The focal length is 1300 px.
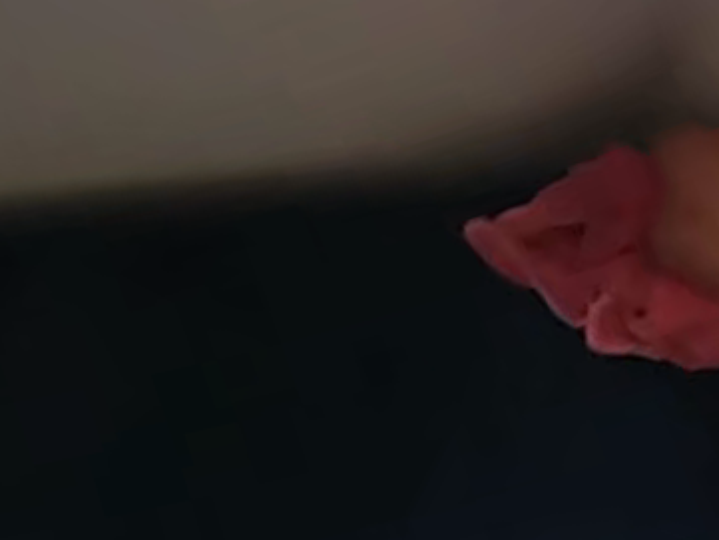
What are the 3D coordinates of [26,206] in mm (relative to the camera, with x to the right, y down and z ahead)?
(-178, -34, 695)

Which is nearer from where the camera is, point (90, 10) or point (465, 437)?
point (90, 10)

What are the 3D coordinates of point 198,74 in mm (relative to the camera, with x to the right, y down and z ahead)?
(-76, -92, 611)

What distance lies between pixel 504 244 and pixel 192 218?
0.553ft

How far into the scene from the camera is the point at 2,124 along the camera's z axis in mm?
633

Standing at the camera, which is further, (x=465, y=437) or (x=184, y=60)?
(x=465, y=437)

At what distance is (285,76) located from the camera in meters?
0.61

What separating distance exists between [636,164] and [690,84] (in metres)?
0.04

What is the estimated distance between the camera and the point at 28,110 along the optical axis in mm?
627

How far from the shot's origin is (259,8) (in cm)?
57.5

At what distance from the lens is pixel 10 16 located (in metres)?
0.57

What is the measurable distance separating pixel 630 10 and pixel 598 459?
224mm

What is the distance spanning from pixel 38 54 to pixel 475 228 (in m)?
0.22

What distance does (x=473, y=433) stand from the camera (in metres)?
0.68

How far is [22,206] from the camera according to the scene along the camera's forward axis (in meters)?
0.69

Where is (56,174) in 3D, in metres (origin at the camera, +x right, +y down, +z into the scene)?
(-0.157, -0.050, 0.673)

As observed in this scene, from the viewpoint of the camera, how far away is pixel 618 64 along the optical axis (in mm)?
610

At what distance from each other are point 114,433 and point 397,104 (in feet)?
0.78

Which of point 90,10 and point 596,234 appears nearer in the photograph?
point 90,10

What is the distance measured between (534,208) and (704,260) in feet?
0.36

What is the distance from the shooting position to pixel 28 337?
0.70 m
